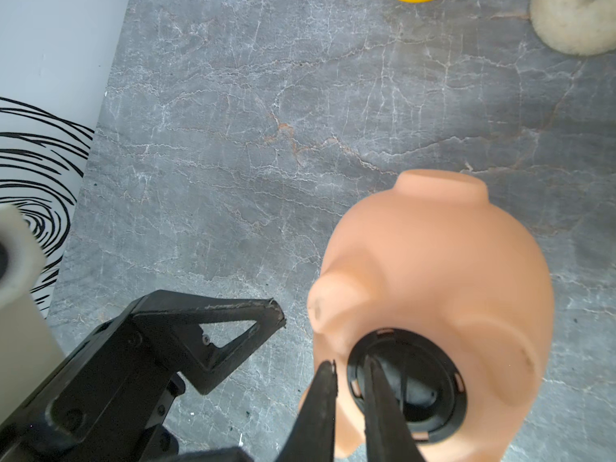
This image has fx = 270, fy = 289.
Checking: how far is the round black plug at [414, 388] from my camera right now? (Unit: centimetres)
10
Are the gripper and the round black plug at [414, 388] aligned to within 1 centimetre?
No.
